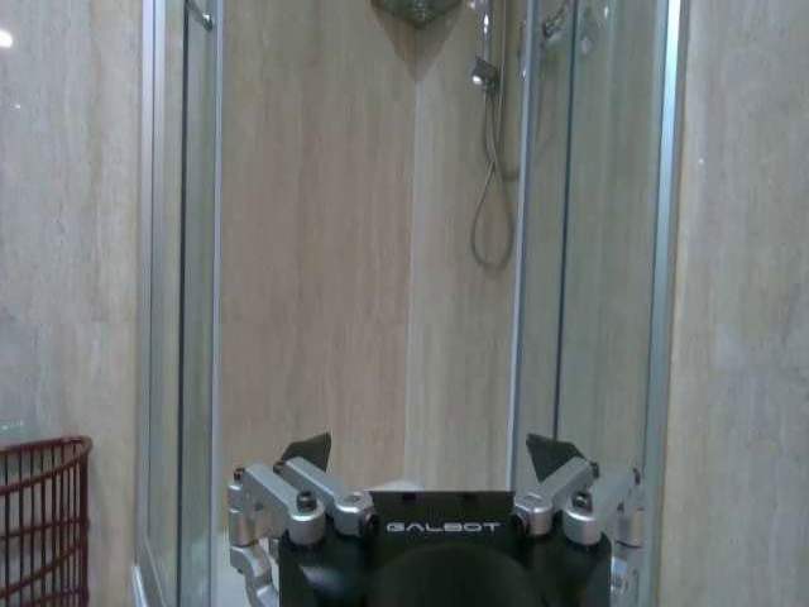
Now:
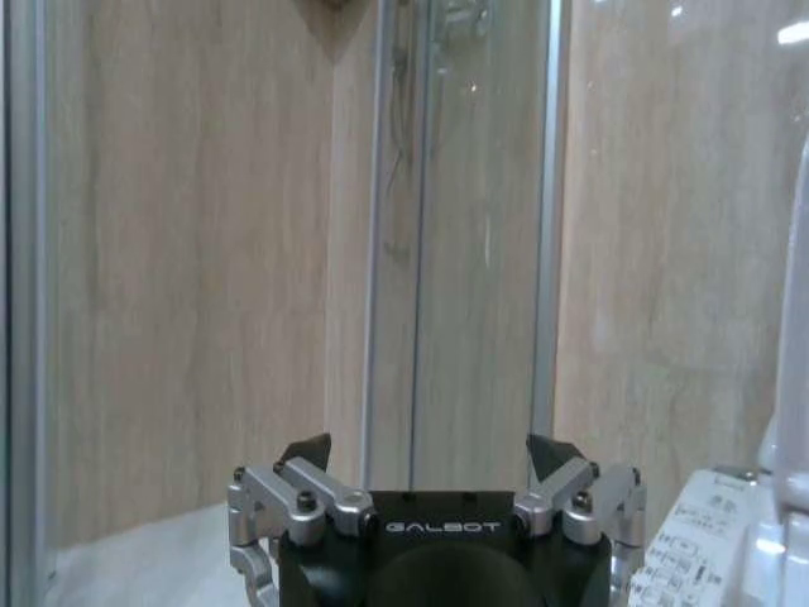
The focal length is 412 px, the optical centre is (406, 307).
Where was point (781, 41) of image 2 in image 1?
out of view
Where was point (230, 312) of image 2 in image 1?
[325, 323]
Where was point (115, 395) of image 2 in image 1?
[230, 400]
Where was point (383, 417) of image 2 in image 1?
[473, 426]
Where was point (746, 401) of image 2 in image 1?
out of view
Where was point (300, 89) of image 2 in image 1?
[387, 107]
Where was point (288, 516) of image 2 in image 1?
on the gripper
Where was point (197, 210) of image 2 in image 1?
[298, 227]
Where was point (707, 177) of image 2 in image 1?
out of view
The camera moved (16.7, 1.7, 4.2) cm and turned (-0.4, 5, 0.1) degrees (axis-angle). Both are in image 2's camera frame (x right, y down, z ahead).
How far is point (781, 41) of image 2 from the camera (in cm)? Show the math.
In image 1: out of view, so can't triangulate
Depth by eye: about 62.0 cm
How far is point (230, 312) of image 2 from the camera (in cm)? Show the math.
In image 1: (325, 323)
Lens distortion: small
Without the rotation = (325, 323) rotated by (0.4, -5, -0.1) degrees = (287, 321)
Disparity in x = 287 - 230 = 57 px
Pixels from centre = 287 - 406 = -119 px
Depth = (focal length * move right - pixels from centre * move ahead) / disparity = (412 * 16.7 - (-119) * 4.2) / 57 = (6880.4 - (-499.8)) / 57 = 7380.2 / 57 = 129.5 cm
